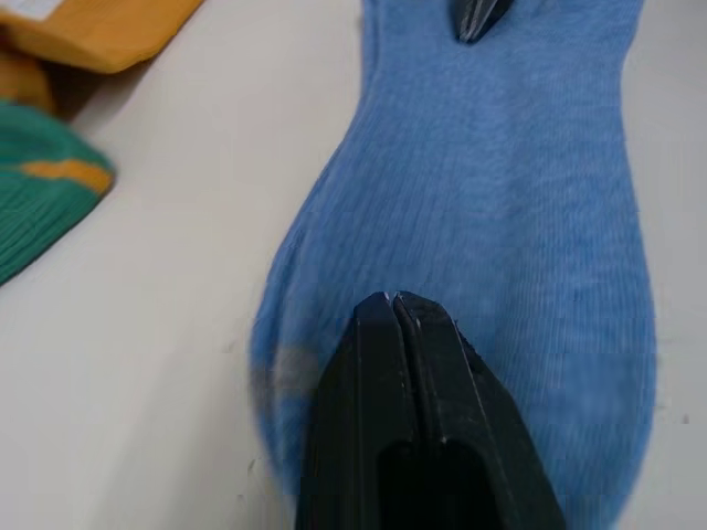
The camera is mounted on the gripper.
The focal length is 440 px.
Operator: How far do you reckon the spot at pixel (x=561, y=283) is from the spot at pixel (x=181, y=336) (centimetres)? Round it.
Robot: approximately 9cm
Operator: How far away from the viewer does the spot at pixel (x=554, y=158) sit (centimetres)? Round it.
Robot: approximately 12cm
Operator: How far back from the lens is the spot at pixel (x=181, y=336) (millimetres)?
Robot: approximately 109mm
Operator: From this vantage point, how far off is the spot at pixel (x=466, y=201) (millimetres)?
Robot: approximately 116mm
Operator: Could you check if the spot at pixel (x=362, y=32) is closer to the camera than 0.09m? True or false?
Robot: false
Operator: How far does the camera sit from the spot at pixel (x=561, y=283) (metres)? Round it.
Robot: approximately 0.10m
